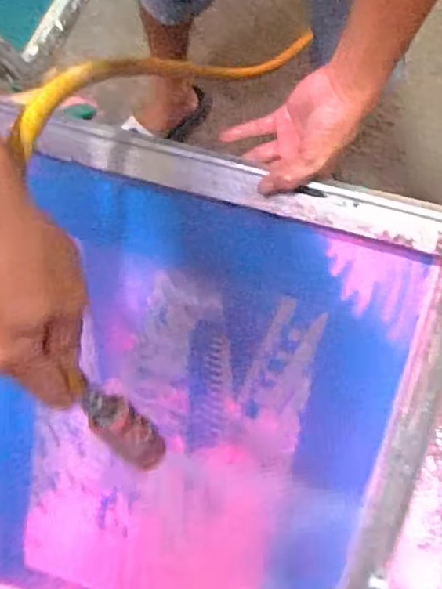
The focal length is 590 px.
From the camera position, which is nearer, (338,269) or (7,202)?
(7,202)

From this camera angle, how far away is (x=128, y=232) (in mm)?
637

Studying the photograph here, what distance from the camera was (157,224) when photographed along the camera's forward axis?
0.626 metres

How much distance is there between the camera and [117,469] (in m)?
0.784

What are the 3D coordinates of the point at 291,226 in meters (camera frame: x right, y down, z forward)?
(0.071, -0.068, 0.577)

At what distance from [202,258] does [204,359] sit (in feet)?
0.376

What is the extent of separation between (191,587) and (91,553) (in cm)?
13.4

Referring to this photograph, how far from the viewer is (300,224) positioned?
573mm

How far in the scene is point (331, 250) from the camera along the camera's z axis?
0.574 m

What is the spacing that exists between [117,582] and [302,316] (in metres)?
0.443

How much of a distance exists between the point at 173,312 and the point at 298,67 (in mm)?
645

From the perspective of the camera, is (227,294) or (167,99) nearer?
(227,294)

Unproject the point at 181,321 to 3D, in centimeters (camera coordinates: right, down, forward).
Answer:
(-3.9, 2.4, 66.6)

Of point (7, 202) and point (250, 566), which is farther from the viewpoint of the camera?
point (250, 566)

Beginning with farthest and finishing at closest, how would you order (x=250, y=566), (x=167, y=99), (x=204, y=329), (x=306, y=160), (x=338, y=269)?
(x=167, y=99), (x=250, y=566), (x=204, y=329), (x=338, y=269), (x=306, y=160)

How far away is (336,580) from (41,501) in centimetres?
37.3

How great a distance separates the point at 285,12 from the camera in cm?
124.7

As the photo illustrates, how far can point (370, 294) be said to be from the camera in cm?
58.2

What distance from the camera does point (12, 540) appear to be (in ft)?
2.852

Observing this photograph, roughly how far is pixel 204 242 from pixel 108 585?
47.7 centimetres

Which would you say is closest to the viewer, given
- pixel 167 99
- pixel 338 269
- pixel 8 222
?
pixel 8 222

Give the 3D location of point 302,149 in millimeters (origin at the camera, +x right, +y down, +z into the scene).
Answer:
(72, -128, 504)

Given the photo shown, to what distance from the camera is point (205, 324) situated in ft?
2.151
